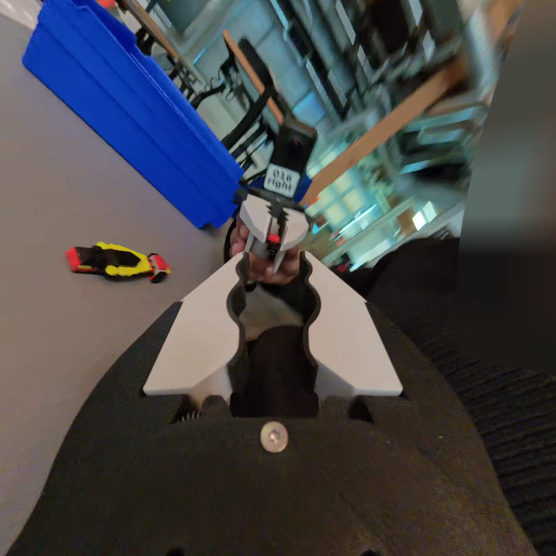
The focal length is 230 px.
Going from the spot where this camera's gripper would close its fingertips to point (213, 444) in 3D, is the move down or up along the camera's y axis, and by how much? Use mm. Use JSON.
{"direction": "down", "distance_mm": 49}

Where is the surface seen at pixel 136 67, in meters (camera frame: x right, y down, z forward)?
(-0.164, -0.245, 0.271)

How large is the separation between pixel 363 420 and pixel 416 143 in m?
4.230

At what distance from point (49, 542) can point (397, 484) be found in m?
0.061

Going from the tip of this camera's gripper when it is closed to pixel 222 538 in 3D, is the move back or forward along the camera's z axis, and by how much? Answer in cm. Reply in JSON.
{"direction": "back", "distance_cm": 11.5}

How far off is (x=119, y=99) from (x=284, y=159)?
0.729 feet

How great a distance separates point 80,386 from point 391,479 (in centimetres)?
16.4

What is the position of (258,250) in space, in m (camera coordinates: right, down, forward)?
(-0.022, -0.031, 0.263)

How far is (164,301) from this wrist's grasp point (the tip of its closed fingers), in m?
0.142

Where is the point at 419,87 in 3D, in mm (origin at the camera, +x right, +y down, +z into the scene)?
(1850, -2488, 3044)

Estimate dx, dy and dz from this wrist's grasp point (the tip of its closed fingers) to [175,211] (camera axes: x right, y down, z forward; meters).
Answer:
(-0.162, -0.090, 0.217)

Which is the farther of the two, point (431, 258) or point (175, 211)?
point (175, 211)

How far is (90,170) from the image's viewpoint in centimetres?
25.5

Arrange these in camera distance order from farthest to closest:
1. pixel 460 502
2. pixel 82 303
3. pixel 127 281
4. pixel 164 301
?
pixel 164 301 → pixel 127 281 → pixel 82 303 → pixel 460 502

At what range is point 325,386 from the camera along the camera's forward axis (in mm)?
71

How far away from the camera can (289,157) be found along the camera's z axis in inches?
10.72

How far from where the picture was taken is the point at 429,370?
6.9 centimetres

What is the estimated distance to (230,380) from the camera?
0.070 m

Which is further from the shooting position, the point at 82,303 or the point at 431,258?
the point at 431,258

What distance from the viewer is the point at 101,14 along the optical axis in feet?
1.020

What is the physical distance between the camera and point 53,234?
0.575 ft

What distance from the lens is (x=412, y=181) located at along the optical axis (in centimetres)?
397.4

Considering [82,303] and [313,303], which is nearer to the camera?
[313,303]

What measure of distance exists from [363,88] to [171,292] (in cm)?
509.1

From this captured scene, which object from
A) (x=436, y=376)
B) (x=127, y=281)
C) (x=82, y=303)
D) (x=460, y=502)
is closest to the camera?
(x=460, y=502)

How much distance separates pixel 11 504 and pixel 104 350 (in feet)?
0.250

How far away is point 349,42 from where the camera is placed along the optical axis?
11.389 ft
